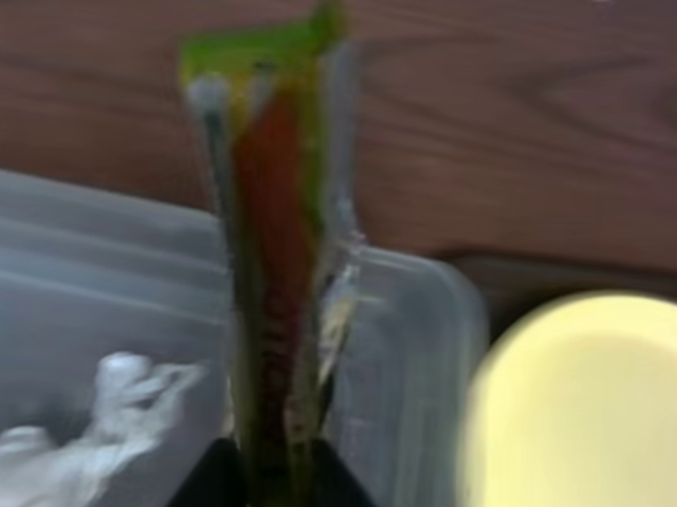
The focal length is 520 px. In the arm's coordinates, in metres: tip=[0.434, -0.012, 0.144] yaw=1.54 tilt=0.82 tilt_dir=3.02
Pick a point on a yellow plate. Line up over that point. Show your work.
Yellow plate: at (615, 458)
Going straight down, the gripper lands at: (230, 470)
Error right in the picture ≈ 0.185 m
Error up in the picture ≈ 0.006 m
Picture right, in the arm's axes = (cos(yaw), sin(yaw)) = (cos(1.54), sin(1.54)) = (0.031, 1.000)
Picture up, in the arm's axes = (-sin(yaw), cos(yaw)) = (-1.000, 0.031)
Move = error right · picture right + error up · picture up = 0.185 · (0.031, 1.000) + 0.006 · (-1.000, 0.031) = (0.000, 0.185) m
Goal = tip + move = (0.434, -0.012) + (0.000, 0.185) = (0.434, 0.173) m
Length of the move = √(0.000² + 0.185²) = 0.185 m
Lined up before the move (within 0.02 m)? 0.185 ≥ 0.02, so no
